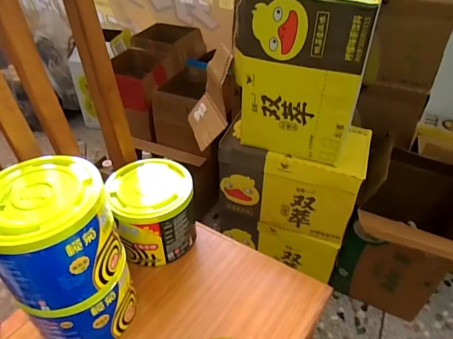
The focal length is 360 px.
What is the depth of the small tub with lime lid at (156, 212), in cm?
59.9
